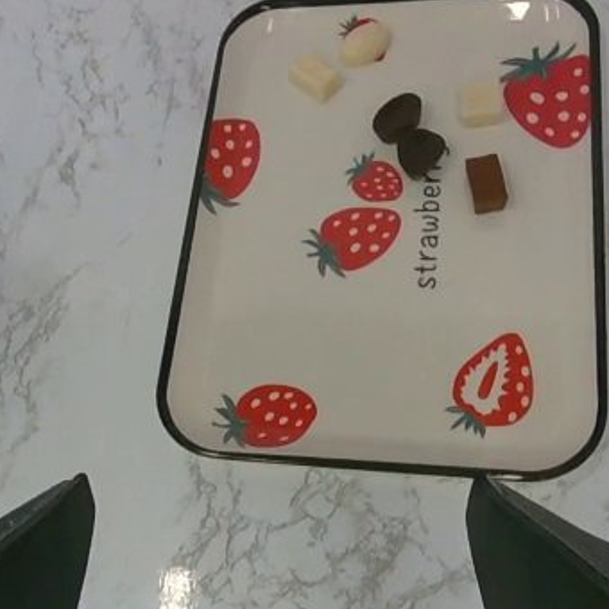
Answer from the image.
State the lateral offset of the tray at (445,353) with respect to the gripper tips. A rough figure will do.
Answer: 10 centimetres right.
Estimate the distance from the camera to the tray at (445,353). A rough figure will do.
Answer: It's about 43 centimetres away.
